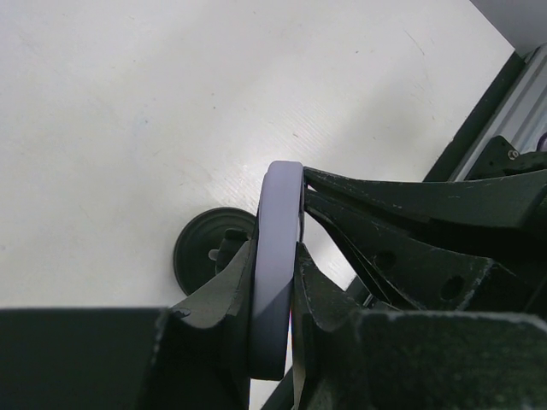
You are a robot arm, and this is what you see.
The range from the camera to the phone at (277, 214) is 114 mm.
Looking at the surface at (70, 110) and the surface at (366, 143), what sits nearer the lens is the surface at (70, 110).
The surface at (438, 203) sits 122 mm from the camera.
Straight-line distance, the phone at (277, 214) to the surface at (438, 203): 60 mm.
